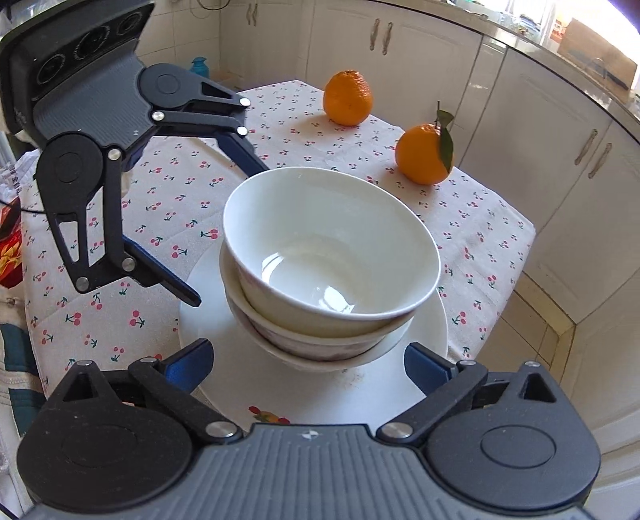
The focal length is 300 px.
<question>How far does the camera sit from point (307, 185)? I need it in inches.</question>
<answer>6.3 inches.</answer>
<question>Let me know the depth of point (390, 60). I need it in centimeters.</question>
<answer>87.7 centimeters.</answer>
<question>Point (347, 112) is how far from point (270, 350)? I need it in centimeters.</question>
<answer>41.1 centimeters.</answer>
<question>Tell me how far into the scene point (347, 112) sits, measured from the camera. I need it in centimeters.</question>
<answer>41.4 centimeters.</answer>
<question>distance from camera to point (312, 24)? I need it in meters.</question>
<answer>0.984 meters.</answer>
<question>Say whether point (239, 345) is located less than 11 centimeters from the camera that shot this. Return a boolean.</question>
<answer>False</answer>
